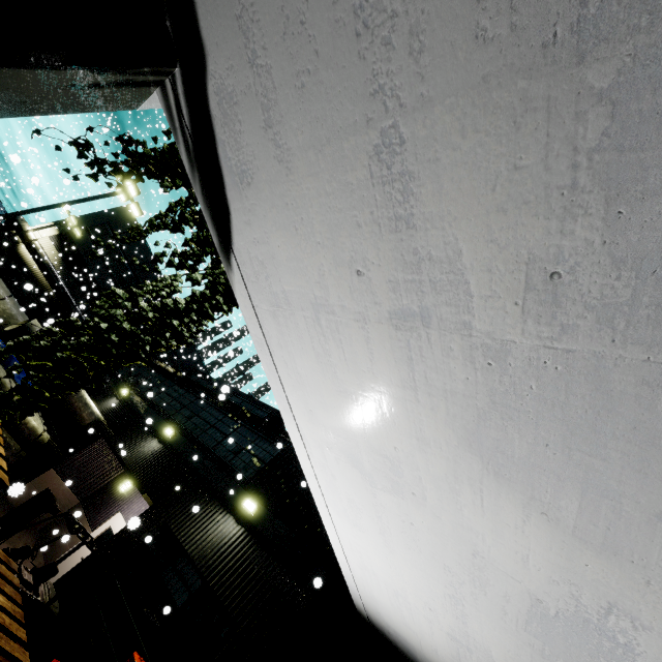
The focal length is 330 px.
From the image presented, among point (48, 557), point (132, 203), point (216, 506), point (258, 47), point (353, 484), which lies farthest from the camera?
point (132, 203)

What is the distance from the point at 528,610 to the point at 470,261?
2.79 meters

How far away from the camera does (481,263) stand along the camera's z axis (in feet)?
5.04

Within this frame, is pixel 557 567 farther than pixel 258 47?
Yes

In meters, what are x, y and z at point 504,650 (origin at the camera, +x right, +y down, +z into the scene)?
(1.60, 2.95, 3.06)

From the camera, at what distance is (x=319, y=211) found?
2062 mm

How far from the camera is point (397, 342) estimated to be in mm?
2137

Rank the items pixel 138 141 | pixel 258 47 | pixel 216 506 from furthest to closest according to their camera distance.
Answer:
pixel 216 506 > pixel 138 141 > pixel 258 47

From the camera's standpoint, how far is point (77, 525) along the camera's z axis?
7.64m

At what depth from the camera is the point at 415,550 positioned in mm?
3324

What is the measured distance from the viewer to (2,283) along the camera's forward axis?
17859 mm

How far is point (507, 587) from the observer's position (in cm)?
257

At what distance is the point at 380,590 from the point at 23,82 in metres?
6.20

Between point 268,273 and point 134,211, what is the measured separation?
17.9 m

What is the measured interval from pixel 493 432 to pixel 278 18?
250 centimetres

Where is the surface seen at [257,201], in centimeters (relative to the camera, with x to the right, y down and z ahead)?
(-54, -95, 242)

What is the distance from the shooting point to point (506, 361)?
1.69m

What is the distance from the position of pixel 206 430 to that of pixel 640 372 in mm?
13914

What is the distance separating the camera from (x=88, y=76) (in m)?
2.08

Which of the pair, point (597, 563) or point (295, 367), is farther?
point (295, 367)

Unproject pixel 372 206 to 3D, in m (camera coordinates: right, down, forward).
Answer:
(0.23, -0.67, 1.79)

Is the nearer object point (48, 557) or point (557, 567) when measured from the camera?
point (557, 567)

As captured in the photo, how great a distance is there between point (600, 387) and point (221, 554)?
372 inches
